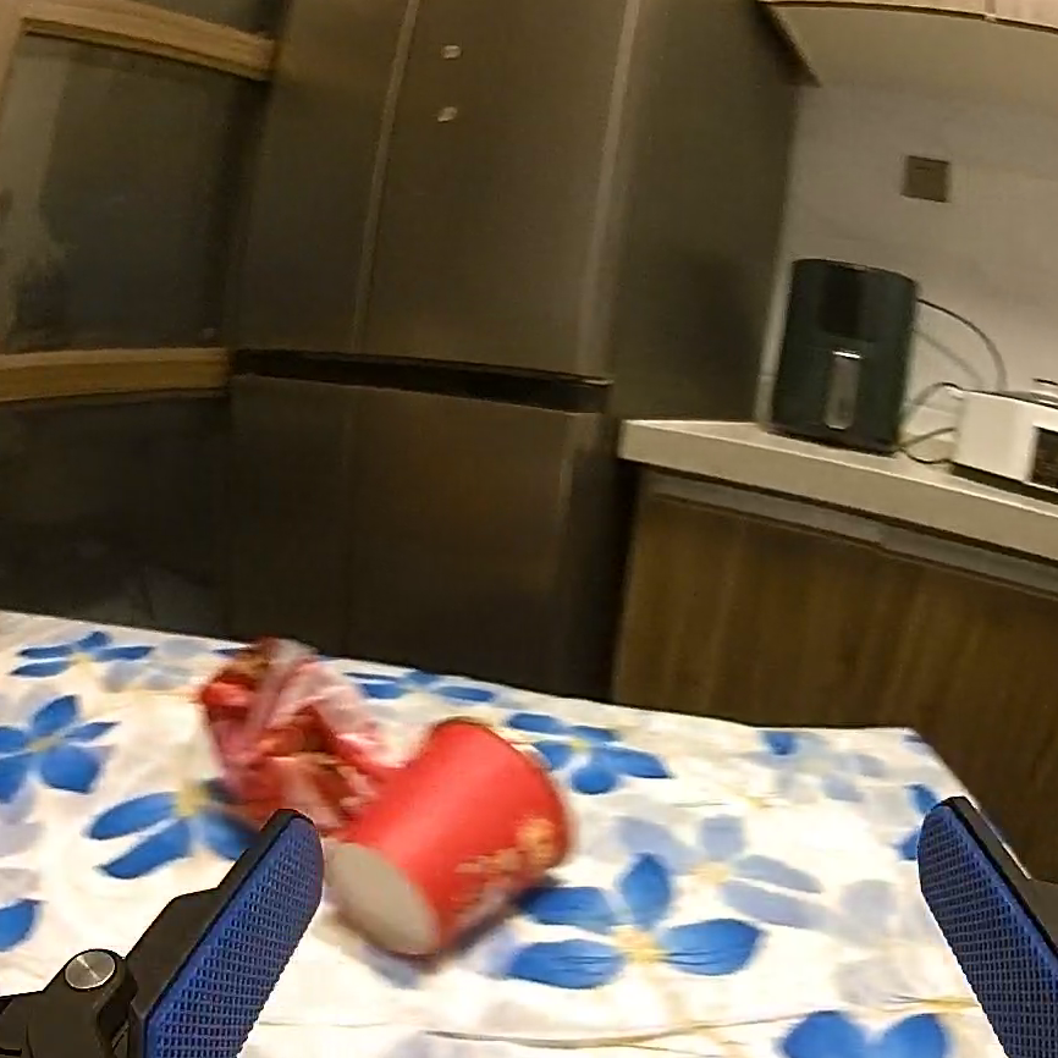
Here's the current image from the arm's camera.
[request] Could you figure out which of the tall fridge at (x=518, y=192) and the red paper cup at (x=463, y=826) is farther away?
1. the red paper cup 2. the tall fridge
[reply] 2.
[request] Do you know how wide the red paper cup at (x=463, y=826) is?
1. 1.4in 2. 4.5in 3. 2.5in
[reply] 3.
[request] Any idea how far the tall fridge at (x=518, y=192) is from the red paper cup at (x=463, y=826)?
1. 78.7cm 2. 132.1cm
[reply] 1.
